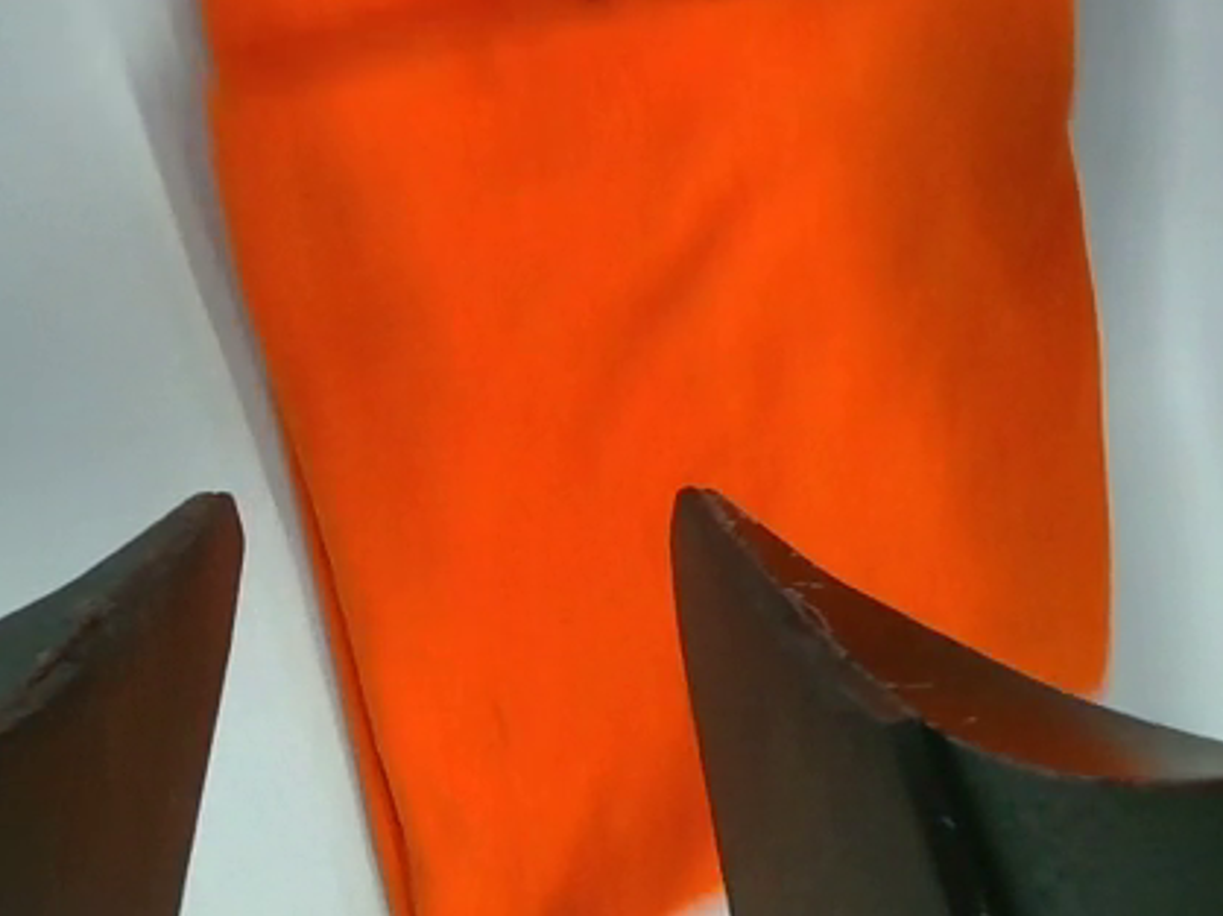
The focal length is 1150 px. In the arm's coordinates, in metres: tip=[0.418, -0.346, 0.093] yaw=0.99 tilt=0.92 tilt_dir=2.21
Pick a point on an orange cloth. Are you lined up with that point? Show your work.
Orange cloth: at (639, 27)
Spot straight below the gripper: (290, 465)
Gap right in the image ~ 0.071 m
Gap up in the image ~ 0.087 m
Image right, in the arm's axes = (cos(yaw), sin(yaw)) = (cos(0.99), sin(0.99)) = (0.549, 0.836)
Image up, in the arm's axes = (-sin(yaw), cos(yaw)) = (-0.836, 0.549)
Move = gap right * image right + gap up * image up = 0.071 * (0.549, 0.836) + 0.087 * (-0.836, 0.549) = (-0.034, 0.107) m
New position = tip + move = (0.418, -0.346) + (-0.034, 0.107) = (0.384, -0.239) m
Length of the move = sqrt((-0.034)**2 + 0.107**2) = 0.112 m
Lined up (within 0.02 m)? 0.112 >= 0.02, so no
